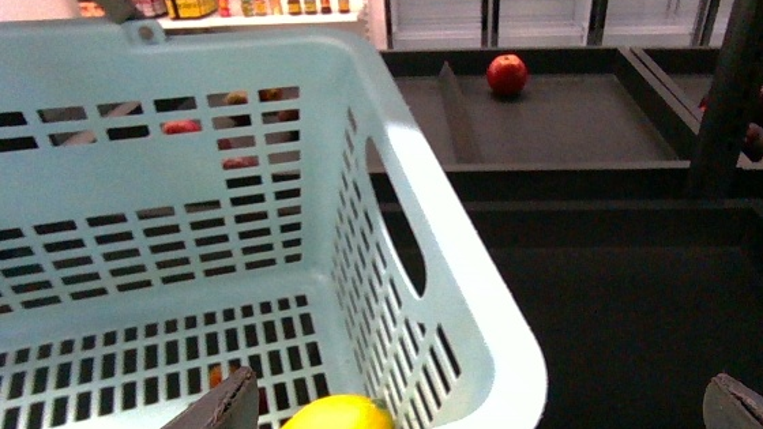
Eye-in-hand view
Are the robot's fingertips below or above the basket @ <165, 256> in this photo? In the photo, the robot's fingertips are below the basket @ <165, 256>.
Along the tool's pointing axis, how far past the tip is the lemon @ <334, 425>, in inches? Depth-wise, along the approach, the lemon @ <334, 425> lies in front of the fingers by 5.1 in.
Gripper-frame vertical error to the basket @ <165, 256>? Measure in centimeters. The gripper's vertical error to the basket @ <165, 256>, expressed in its own frame, is 11.4 cm down.
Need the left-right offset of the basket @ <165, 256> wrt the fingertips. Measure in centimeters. To be in line with the basket @ <165, 256>, the fingertips should slide 20.0 cm to the left.
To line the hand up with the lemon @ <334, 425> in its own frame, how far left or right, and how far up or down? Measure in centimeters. The in-plane displacement from the gripper axis to the lemon @ <334, 425> amounts to 6.2 cm to the left and 14.5 cm down.
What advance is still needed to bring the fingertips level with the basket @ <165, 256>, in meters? The fingertips would come level with the basket @ <165, 256> after a forward move of 0.258 m.
